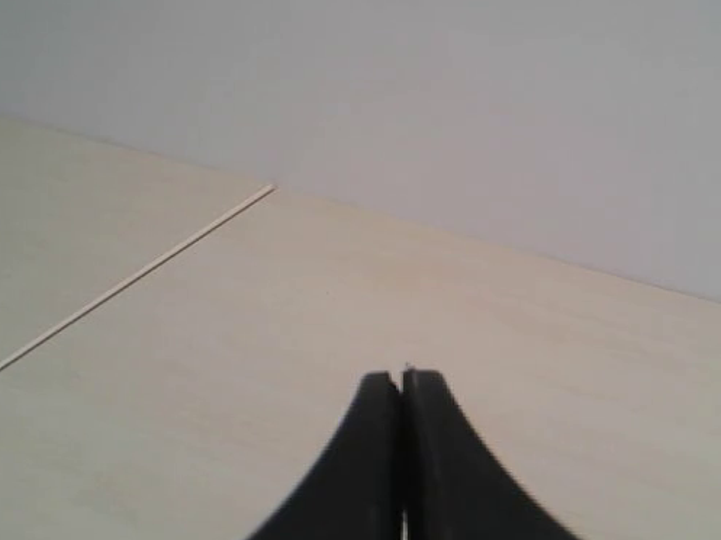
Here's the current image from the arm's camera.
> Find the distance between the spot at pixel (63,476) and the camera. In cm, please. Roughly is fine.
around 38 centimeters
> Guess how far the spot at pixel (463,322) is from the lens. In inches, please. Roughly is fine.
around 22 inches
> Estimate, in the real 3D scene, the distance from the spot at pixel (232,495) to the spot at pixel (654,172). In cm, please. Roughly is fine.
around 43 centimeters
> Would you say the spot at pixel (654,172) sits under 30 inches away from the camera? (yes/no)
yes
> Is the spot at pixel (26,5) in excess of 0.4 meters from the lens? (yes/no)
yes
